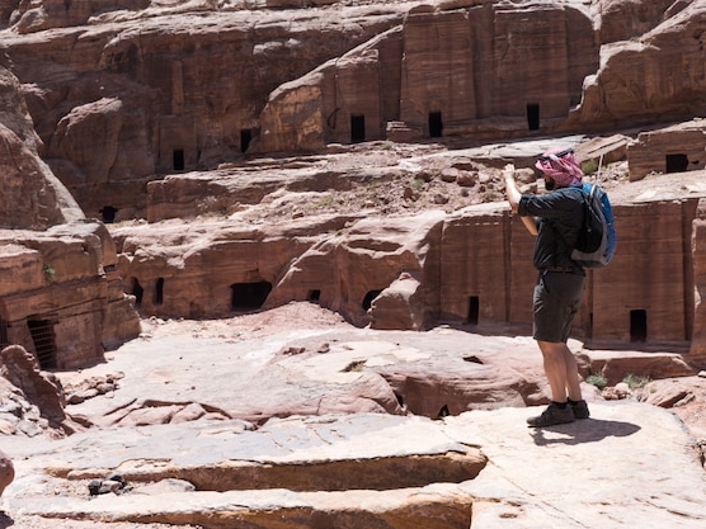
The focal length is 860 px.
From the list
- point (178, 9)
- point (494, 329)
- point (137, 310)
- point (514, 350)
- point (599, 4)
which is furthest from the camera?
point (178, 9)

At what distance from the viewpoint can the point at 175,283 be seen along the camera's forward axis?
877 inches

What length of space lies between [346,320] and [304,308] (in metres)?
1.11

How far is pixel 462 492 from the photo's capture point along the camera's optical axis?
517 centimetres

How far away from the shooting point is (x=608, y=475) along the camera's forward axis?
5.21 meters

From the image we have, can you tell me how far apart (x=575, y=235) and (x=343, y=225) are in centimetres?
1579

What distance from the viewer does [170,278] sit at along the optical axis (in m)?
22.3

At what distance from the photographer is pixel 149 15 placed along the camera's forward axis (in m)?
33.8

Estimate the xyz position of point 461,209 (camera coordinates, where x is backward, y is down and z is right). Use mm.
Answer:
(-20314, -1293, 2572)

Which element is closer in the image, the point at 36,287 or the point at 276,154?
the point at 36,287

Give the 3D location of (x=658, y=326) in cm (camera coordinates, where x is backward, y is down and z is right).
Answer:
(-1703, 124, 609)

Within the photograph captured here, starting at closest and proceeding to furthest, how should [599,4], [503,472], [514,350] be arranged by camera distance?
[503,472]
[514,350]
[599,4]

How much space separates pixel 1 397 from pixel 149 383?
3.76m

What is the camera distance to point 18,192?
18.8m

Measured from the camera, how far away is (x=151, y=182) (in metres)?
27.6

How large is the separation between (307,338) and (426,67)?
14.7m

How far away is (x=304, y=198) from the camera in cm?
2431

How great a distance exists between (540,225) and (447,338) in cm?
858

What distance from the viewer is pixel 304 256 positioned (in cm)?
2143

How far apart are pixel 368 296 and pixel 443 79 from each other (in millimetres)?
9983

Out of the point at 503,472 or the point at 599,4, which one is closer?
the point at 503,472

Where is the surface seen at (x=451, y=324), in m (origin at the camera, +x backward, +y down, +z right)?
(-19.30, 1.34, 2.22)

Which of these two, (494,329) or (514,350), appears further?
(494,329)
